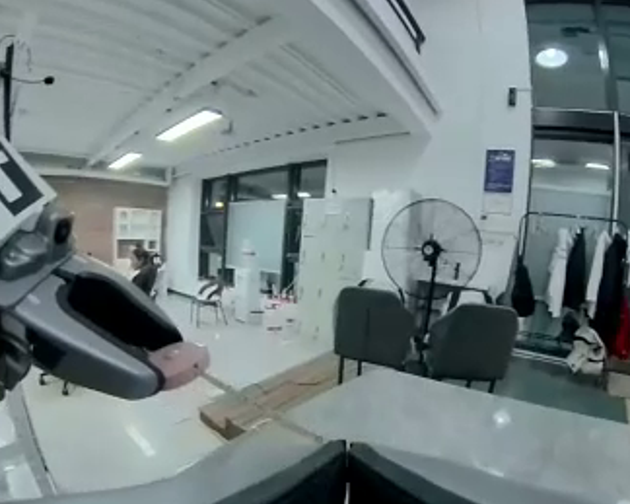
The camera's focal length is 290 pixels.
> Is the surface at 187,421 set back farther from the camera than the surface at 356,269?
a. Yes b. No
b
> How much distance separates the camera from the surface at 245,327?
a. 4.2 m b. 9.0 m
a
> Seen from the camera, which is farther off, the surface at 440,90 or the surface at 391,331?
a. the surface at 440,90 b. the surface at 391,331
a
